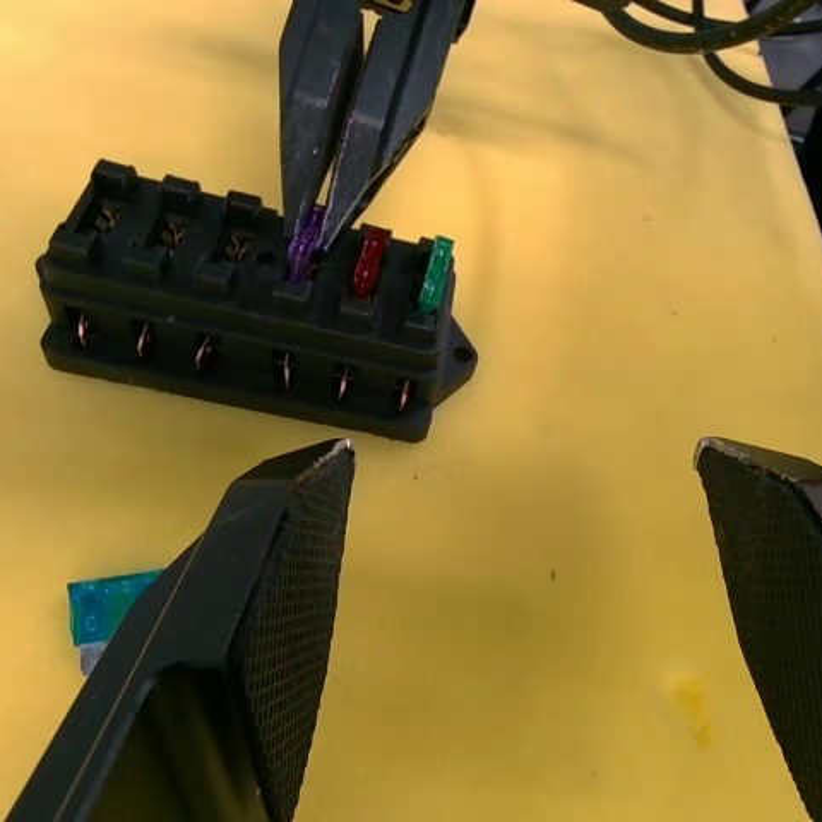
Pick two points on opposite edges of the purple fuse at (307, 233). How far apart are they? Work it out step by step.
Real size: about 1.7 cm
Opposite edges: (292, 281), (317, 205)
Size in the image = sqrt((317 - 292)^2 + (281 - 205)^2) = 80 px
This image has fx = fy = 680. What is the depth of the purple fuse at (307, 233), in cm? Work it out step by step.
Distance = focal length * real size / size in the image = 680 * 1.7 / 80 = 14.4 cm
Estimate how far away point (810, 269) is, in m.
0.266
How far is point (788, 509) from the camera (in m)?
0.075
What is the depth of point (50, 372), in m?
0.177
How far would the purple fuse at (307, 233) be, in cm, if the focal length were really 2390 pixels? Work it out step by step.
Distance = focal length * real size / size in the image = 2390 * 1.7 / 80 = 50.8 cm
